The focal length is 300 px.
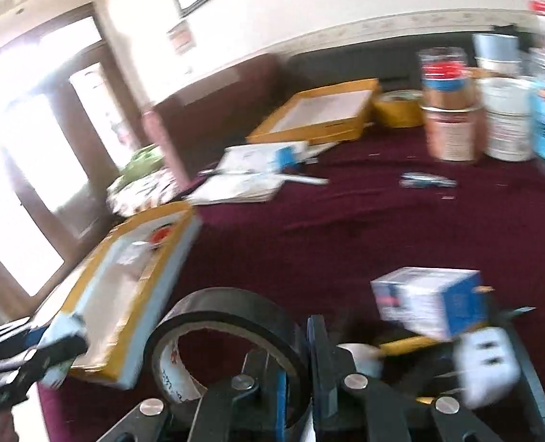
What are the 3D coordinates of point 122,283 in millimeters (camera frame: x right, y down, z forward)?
(-232, 90, 403)

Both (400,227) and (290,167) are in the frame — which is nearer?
(400,227)

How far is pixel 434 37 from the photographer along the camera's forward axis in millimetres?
1062

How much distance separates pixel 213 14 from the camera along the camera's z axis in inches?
72.47

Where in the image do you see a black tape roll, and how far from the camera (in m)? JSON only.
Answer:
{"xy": [214, 307], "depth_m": 0.081}

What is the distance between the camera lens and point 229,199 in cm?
47.7

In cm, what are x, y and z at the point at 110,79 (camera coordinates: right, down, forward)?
(-188.1, -165.1, 273.1)

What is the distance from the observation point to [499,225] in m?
0.233

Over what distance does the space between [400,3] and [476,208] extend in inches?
60.30

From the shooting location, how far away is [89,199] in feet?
9.058

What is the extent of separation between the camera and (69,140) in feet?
8.206

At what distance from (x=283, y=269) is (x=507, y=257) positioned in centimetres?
22.8

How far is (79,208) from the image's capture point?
8.820ft

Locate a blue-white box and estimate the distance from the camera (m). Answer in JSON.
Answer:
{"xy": [429, 302], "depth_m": 0.144}

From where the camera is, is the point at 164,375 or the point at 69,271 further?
the point at 69,271

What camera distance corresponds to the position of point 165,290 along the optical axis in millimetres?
347

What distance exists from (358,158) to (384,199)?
0.129 metres

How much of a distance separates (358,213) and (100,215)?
126.63 inches

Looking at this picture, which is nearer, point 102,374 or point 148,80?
point 102,374
